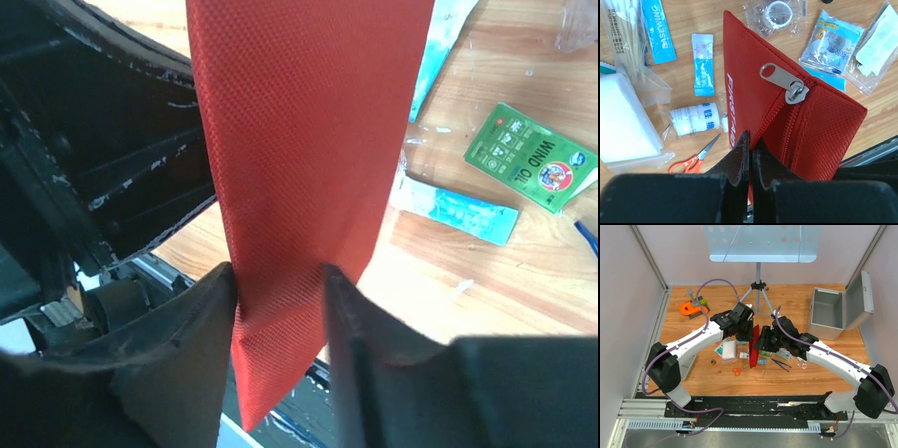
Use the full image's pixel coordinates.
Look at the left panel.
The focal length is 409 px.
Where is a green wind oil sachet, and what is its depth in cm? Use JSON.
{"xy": [538, 157], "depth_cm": 21.0}
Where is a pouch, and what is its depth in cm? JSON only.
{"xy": [305, 138], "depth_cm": 11.6}
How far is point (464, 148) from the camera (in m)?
0.248
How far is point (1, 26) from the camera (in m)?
0.084
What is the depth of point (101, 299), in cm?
46.1
